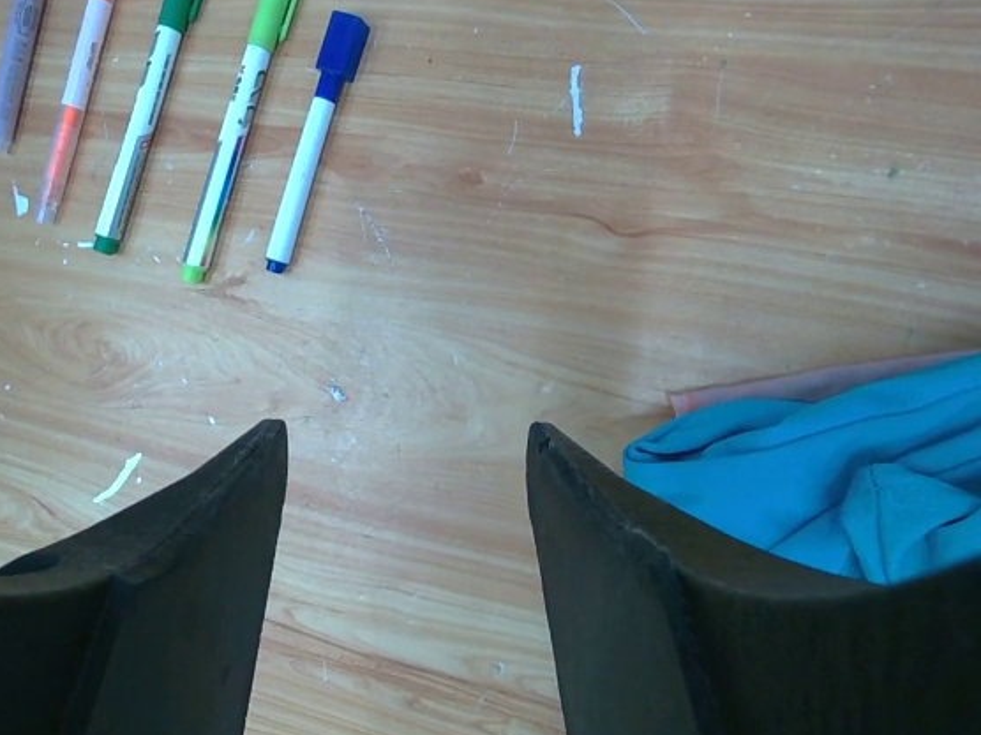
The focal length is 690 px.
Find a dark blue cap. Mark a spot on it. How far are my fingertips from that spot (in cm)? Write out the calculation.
Where the fingertips would meet: at (381, 437), depth ≈ 14.9 cm
Dark blue cap: at (348, 32), depth ≈ 26.3 cm
Forward = object depth − fingertip depth = 26.3 − 14.9 = 11.4 cm
Right of the fingertips ≈ -1.8 cm
Down from the fingertips ≈ -14.0 cm
Straight-line distance = √(forward² + right² + down²) = √(11.4² + (-1.8)² + (-14.0)²) = 18.1 cm
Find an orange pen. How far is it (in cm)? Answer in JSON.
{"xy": [101, 2], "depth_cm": 29.6}
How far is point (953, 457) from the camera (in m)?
0.195
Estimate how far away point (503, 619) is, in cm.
26.1
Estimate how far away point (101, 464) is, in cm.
30.8
